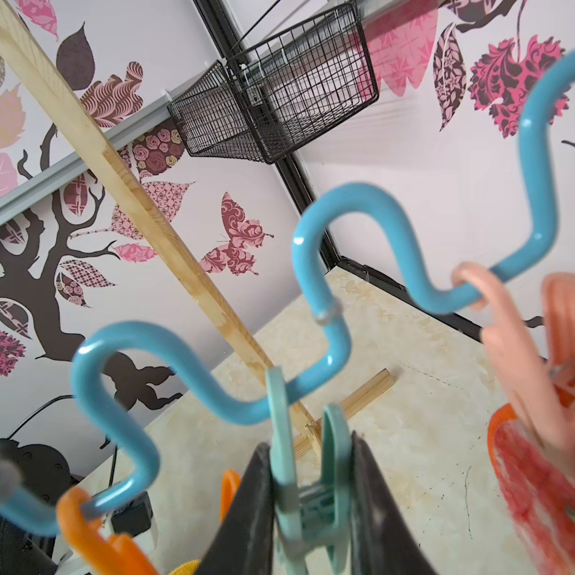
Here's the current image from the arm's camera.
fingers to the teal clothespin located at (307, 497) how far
9 mm
